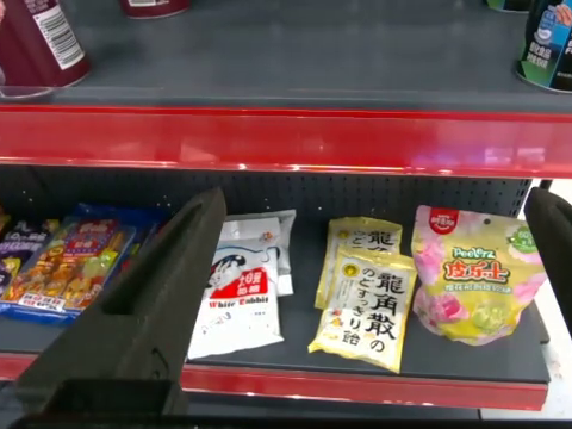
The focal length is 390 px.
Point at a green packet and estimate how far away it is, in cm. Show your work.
Location: (477, 280)
Opposite edges: (417, 271), (540, 287)
Size in the image = √((540 − 417)² + (287 − 271)²) = 124 px
Actual size ≈ 15.6 cm
Depth = focal length × actual size / size in the image = 390 × 15.6 / 124 = 49.1 cm
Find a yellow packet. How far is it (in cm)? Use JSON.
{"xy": [366, 297], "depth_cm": 60.2}
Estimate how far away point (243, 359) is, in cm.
55.8
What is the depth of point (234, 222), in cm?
65.8
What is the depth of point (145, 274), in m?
0.09
